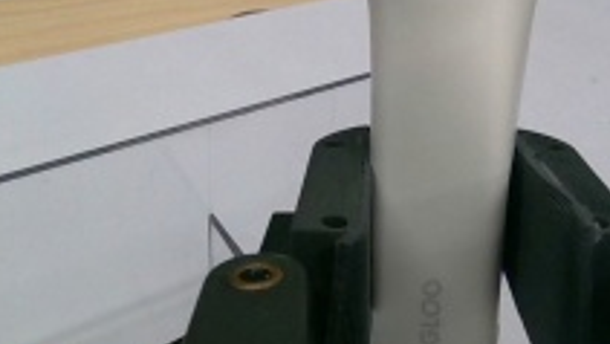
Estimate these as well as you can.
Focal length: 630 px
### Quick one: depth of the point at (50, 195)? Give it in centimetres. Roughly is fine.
10 centimetres.

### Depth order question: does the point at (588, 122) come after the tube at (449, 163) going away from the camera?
Yes.

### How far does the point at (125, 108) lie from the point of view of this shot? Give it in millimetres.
265 millimetres.

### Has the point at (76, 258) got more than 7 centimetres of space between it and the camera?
Yes.

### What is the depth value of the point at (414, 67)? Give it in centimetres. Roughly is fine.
9 centimetres.

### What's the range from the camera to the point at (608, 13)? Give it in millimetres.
378 millimetres.

